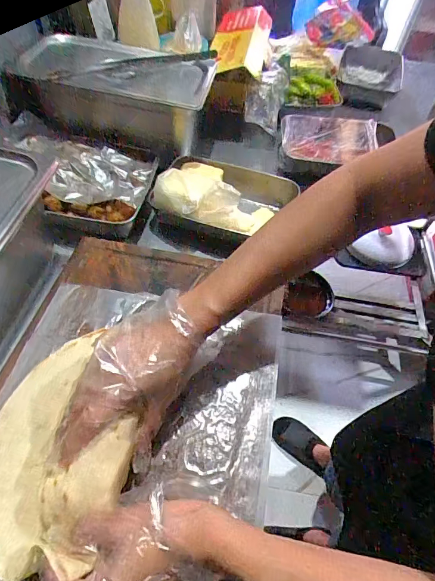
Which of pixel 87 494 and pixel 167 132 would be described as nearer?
pixel 87 494

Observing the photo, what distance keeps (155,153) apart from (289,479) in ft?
3.340

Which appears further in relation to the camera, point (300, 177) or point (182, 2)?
point (182, 2)

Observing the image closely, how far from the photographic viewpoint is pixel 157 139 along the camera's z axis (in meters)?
0.637

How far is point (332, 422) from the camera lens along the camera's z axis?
1.213 metres

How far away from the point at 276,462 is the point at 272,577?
3.199 ft

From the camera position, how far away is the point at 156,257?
51.2 cm

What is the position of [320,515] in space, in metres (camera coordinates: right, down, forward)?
(0.303, 0.662, 1.049)

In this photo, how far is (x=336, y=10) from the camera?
75.7cm

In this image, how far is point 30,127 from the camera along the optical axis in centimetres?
61.0

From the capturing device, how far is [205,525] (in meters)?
0.261

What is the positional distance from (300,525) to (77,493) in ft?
3.174

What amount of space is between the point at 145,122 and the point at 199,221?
0.215 metres

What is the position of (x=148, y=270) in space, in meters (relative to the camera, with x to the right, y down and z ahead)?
(-0.097, -0.028, 0.496)

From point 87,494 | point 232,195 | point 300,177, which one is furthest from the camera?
point 300,177

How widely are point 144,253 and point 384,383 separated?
3.770 feet

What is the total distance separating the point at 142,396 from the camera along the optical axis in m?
0.323

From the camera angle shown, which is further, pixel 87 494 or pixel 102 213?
pixel 102 213

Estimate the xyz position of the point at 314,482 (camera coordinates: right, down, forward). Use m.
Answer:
(0.301, 0.594, 1.099)

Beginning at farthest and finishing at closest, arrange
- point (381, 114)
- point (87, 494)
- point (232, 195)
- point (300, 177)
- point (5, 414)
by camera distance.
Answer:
point (381, 114) → point (300, 177) → point (232, 195) → point (5, 414) → point (87, 494)

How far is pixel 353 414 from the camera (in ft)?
4.079

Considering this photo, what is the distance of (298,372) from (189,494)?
1.057 m

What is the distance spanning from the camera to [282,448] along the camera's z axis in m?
1.153
